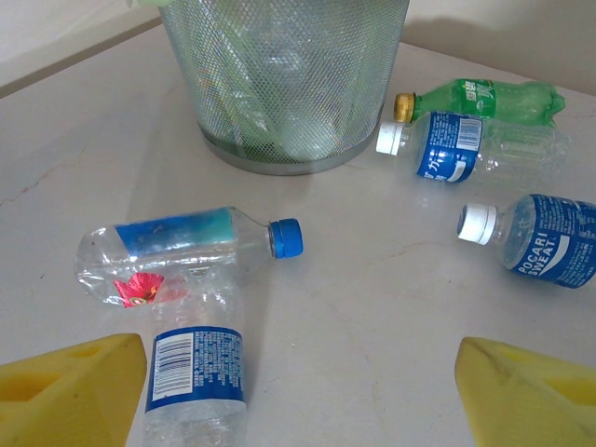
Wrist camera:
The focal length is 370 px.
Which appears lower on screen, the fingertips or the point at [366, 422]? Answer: the point at [366, 422]
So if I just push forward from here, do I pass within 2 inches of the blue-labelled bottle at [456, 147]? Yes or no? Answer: no
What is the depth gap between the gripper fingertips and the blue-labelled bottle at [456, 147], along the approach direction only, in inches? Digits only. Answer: 9.7
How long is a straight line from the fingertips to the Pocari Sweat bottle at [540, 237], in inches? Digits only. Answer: 9.2
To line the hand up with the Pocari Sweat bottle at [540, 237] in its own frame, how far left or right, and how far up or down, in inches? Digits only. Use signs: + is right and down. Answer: 6.6, 2.0
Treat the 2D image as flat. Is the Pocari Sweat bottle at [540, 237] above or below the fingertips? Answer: above
